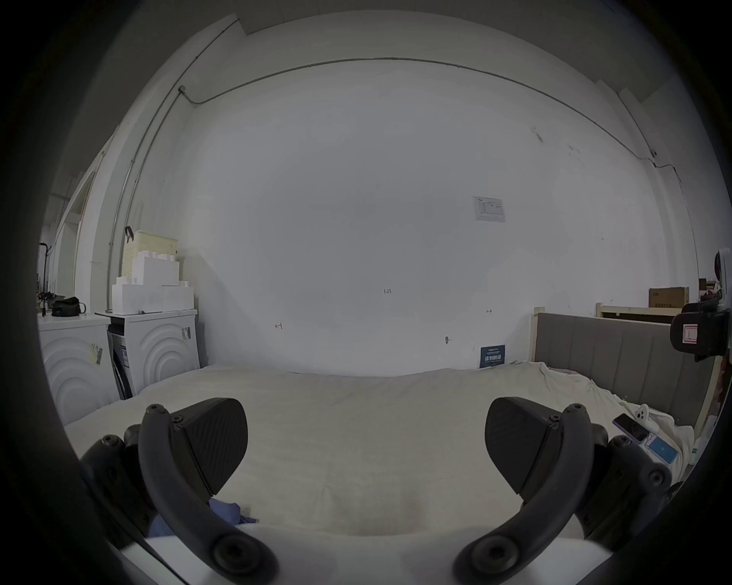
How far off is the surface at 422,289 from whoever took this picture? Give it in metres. 1.178 metres, roughly.
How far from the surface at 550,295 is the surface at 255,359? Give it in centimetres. Roughly 200.5 centimetres.
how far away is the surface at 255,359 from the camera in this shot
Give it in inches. About 48.1 inches.
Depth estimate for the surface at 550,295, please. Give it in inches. Its depth is about 44.2 inches.
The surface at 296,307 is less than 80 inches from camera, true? Yes.
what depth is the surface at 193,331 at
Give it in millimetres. 1096 millimetres or so.
